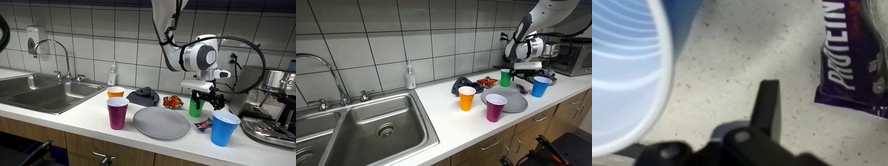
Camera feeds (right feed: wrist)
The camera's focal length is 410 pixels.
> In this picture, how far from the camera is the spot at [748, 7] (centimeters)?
approximately 22.7cm
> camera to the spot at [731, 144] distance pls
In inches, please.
approximately 4.4in
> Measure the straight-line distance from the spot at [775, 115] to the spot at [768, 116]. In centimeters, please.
approximately 0.6cm
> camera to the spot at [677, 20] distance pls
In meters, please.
approximately 0.112m
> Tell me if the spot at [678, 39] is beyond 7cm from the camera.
yep
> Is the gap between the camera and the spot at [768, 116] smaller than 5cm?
nope
